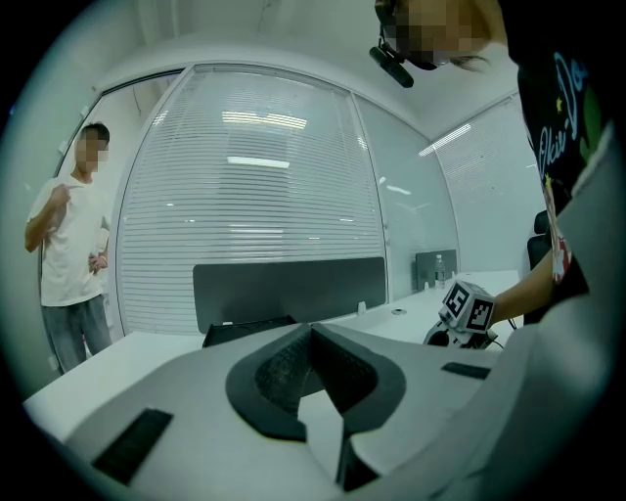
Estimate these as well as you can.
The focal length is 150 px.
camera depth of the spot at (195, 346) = 13.0 in
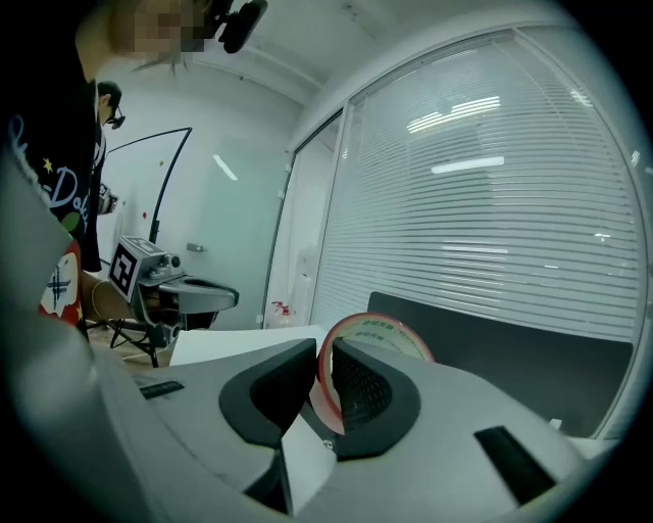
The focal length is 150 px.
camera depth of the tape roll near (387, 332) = 4.9 in
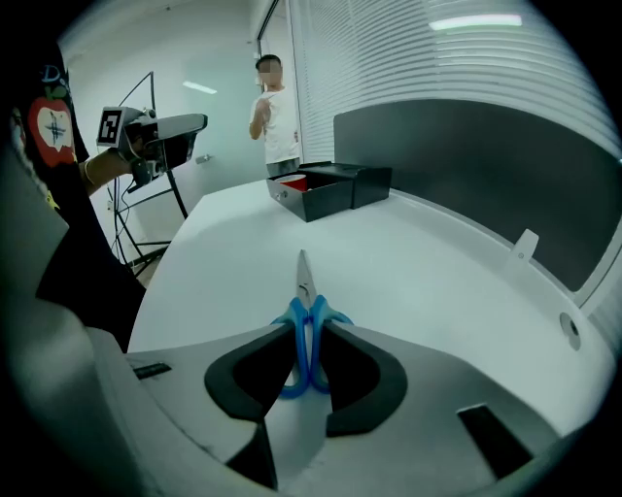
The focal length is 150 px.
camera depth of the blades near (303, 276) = 6.3 in
